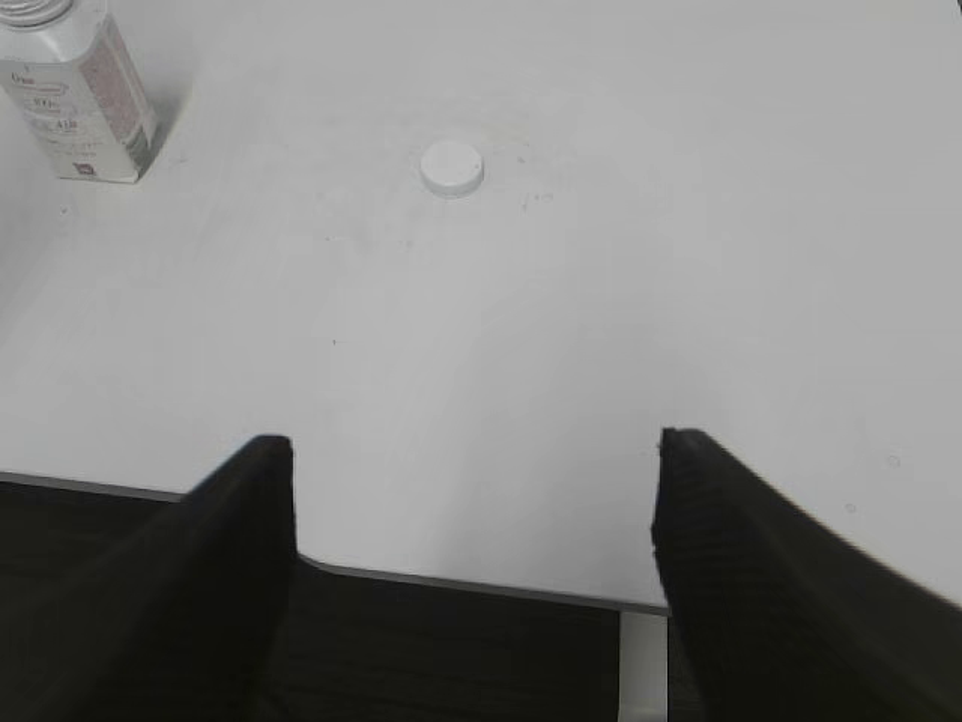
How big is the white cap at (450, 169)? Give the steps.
Real size ≈ 3.8 cm
Opposite edges: (421, 169), (483, 169)
Size in the image = 483 − 421 = 62 px
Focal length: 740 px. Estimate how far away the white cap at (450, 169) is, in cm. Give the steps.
Depth = focal length × real size ÷ size in the image = 740 × 3.8 ÷ 62 = 45.4 cm
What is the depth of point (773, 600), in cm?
8.0
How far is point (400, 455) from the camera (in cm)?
36.8
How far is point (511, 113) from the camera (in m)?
0.50
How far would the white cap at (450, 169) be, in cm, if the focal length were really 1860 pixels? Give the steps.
Depth = focal length × real size ÷ size in the image = 1860 × 3.8 ÷ 62 = 114.0 cm
